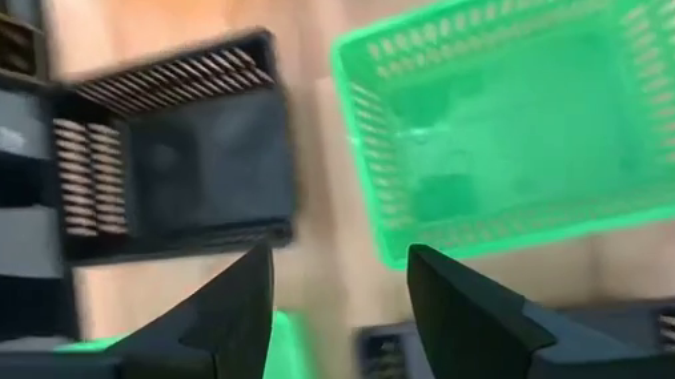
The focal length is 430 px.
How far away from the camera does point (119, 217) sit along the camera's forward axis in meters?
0.286

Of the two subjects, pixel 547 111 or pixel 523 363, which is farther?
pixel 547 111

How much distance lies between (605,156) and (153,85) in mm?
255

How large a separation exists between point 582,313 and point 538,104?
0.109 metres

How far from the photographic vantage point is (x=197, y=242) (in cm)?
24.9

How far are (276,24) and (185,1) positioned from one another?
7.1 cm

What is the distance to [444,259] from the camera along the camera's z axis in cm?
9.6

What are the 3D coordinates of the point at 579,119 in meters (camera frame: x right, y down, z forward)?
(0.125, -0.037, 0.231)

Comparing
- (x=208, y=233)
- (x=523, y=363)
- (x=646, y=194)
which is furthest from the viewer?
(x=208, y=233)

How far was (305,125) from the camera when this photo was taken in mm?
266

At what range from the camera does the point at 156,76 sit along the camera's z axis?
0.809 ft

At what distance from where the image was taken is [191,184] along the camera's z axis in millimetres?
283

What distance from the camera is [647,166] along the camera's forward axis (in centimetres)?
22.4

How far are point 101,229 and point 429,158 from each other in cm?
21.3

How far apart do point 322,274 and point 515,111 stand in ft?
0.469

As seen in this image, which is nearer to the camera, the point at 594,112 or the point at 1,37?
the point at 594,112

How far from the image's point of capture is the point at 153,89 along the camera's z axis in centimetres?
26.1

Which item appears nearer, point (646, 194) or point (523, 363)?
point (523, 363)

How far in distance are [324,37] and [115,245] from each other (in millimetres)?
189

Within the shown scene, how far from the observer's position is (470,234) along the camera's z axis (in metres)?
0.215

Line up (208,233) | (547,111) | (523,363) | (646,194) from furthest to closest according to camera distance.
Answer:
(208,233), (547,111), (646,194), (523,363)

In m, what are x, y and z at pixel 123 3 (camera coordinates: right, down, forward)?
(-0.156, -0.136, 0.299)

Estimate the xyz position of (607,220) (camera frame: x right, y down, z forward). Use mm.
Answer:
(107, 12, 177)
